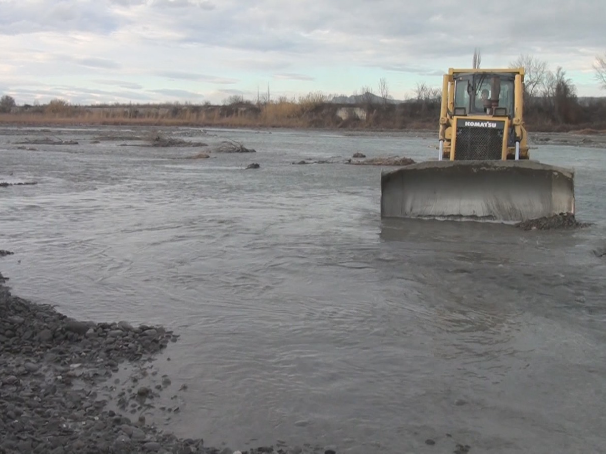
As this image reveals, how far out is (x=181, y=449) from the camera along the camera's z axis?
4.03m

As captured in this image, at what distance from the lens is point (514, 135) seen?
13.2 m

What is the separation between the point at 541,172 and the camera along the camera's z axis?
11139mm

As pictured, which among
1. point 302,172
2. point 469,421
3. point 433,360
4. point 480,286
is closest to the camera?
point 469,421

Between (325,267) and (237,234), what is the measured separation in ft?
8.64

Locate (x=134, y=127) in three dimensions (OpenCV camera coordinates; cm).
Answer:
(-1663, -985, 6631)

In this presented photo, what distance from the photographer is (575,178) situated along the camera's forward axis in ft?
69.5

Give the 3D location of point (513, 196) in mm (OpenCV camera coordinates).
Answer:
(3645, -528, 11511)

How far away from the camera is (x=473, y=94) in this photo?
13545mm

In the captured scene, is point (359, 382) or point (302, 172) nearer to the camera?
point (359, 382)

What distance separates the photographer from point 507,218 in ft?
38.1

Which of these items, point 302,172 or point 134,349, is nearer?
point 134,349

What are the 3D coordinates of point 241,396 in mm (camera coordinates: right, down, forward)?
(-449, 1244, 4905)

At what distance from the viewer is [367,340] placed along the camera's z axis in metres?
6.02

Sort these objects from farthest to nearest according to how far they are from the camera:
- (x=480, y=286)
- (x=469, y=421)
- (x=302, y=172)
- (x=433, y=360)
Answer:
(x=302, y=172)
(x=480, y=286)
(x=433, y=360)
(x=469, y=421)

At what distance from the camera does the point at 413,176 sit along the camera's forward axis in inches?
462

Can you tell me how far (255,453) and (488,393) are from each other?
1863mm

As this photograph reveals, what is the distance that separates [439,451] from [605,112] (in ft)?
249

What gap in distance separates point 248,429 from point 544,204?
8500 millimetres

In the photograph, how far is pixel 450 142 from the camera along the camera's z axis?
1334 cm

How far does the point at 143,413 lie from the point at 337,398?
4.49 feet

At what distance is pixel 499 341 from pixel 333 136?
5175 cm

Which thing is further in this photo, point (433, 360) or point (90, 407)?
point (433, 360)
